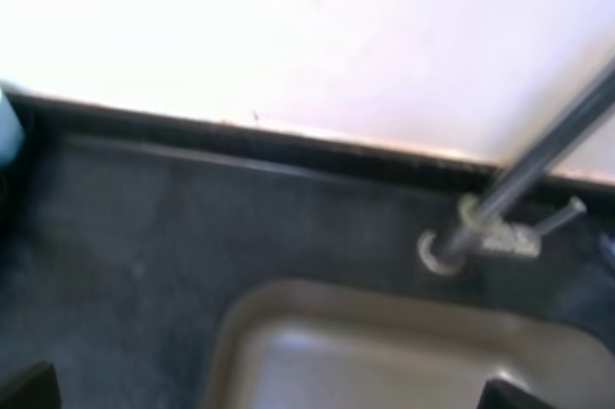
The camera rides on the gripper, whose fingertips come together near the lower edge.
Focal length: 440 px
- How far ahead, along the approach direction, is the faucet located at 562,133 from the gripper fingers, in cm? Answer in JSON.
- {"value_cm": 21.0}
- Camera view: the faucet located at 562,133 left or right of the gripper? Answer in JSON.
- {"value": "right"}
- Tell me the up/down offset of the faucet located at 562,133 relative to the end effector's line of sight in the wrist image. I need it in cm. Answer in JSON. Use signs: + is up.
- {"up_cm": 0.8}
